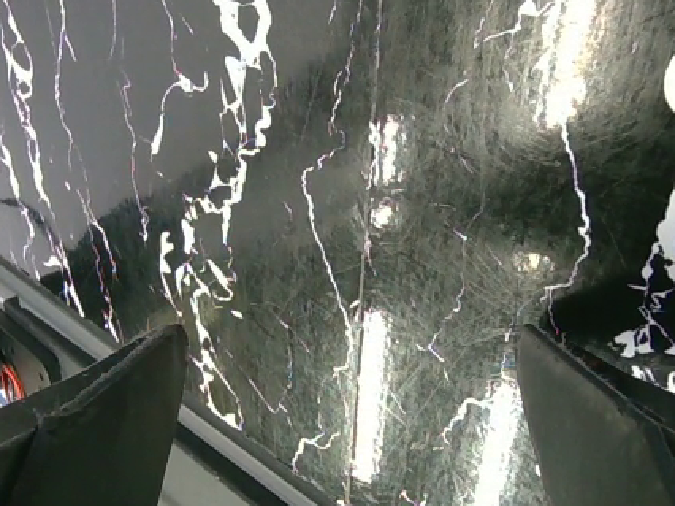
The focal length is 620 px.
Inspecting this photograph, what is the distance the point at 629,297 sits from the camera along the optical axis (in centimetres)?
13.2

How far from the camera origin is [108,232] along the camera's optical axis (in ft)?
0.94

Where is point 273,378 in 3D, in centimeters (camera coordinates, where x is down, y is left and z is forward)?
(4.8, 2.5, 23.8)

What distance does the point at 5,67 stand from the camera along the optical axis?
29.7cm

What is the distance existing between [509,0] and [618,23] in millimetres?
23

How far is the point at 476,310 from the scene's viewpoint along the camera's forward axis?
16.1cm

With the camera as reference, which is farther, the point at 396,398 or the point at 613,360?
the point at 396,398

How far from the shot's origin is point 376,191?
17.0 cm

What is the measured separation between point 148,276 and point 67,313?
0.12 m

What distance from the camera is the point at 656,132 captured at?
4.60 inches

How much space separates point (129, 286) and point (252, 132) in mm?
131

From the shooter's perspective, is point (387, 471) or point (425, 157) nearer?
point (425, 157)

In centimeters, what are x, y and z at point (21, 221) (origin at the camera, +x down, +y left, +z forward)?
(-1.8, 17.9, 35.6)

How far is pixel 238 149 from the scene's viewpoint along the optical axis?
203 millimetres

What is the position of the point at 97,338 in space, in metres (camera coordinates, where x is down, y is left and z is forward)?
(0.047, 0.133, 0.346)

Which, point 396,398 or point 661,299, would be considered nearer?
point 661,299

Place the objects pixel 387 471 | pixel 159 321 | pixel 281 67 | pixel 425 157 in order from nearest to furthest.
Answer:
pixel 425 157 → pixel 281 67 → pixel 387 471 → pixel 159 321

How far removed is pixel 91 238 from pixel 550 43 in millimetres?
243

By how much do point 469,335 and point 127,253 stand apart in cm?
17.5

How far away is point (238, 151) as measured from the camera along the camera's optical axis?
0.20 metres

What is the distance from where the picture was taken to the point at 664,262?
12.4cm

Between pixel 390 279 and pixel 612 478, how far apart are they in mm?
93

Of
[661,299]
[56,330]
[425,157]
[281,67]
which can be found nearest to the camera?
[661,299]
